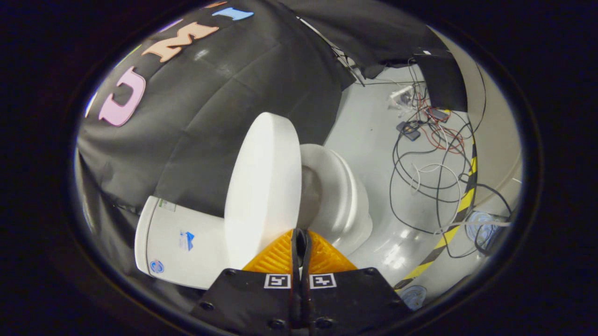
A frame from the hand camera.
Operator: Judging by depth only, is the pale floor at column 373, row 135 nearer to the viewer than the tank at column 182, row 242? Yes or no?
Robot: No.
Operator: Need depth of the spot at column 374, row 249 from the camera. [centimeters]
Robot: 42.3
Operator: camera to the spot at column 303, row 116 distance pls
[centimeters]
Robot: 72.9
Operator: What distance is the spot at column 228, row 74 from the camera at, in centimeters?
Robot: 44.8
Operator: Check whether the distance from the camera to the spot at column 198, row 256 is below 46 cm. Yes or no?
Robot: Yes.
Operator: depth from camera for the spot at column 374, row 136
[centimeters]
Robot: 66.5
